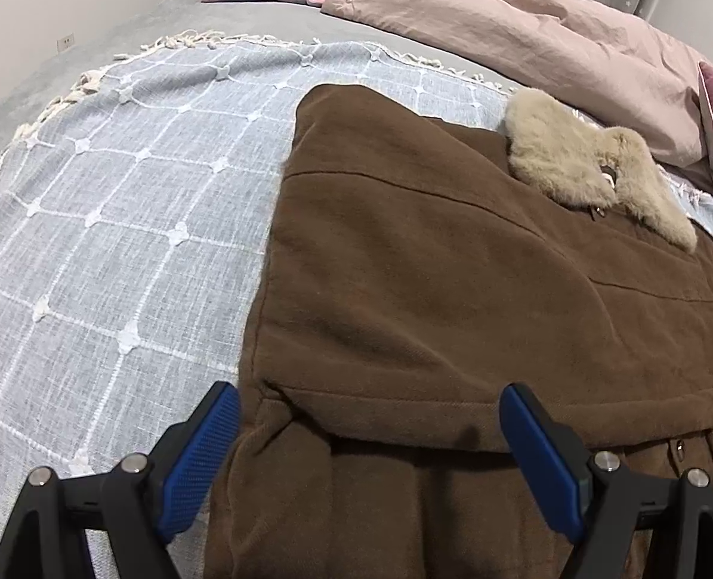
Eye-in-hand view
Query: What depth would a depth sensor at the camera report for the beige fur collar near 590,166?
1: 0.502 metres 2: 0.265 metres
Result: 2
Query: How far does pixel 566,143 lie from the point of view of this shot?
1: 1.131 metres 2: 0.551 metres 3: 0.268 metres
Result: 3
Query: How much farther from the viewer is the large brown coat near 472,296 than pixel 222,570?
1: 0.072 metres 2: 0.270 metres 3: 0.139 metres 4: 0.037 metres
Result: 1
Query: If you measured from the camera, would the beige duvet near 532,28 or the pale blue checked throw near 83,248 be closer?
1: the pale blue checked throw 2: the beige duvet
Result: 1
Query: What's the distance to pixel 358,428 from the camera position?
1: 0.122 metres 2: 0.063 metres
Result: 1
